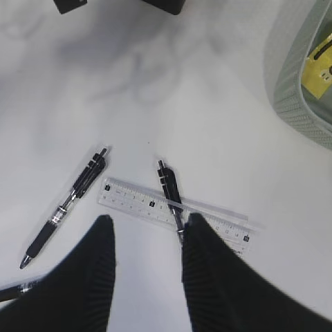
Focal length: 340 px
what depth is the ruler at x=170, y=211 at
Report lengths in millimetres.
The ruler at x=170, y=211 sits about 359 millimetres away.
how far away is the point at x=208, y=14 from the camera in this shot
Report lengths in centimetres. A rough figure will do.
Estimated at 36 centimetres.
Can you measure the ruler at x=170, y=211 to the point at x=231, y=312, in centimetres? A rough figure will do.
It's about 29 centimetres.
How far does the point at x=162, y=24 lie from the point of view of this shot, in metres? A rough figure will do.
It's about 0.36 metres away.
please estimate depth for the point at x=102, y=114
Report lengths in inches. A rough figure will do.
Its depth is about 14 inches.
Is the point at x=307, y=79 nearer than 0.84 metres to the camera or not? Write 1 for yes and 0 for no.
1
